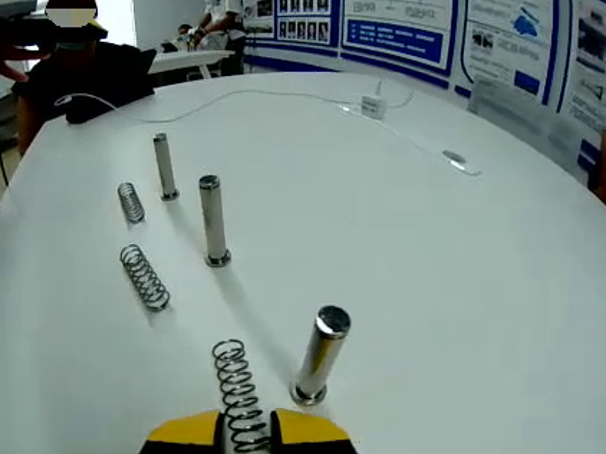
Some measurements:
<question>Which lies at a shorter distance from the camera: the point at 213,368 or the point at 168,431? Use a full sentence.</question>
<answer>Of the point at 213,368 and the point at 168,431, the lower depth value goes to the point at 168,431.</answer>
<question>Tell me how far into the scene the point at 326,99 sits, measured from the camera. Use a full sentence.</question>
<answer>The distance between the lens and the point at 326,99 is 58.9 cm.</answer>
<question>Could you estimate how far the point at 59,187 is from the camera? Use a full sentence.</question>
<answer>The photo places the point at 59,187 at a depth of 26.1 cm.</answer>
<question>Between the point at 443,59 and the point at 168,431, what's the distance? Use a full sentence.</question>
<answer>A straight line from the point at 443,59 to the point at 168,431 would be 247.6 cm long.</answer>
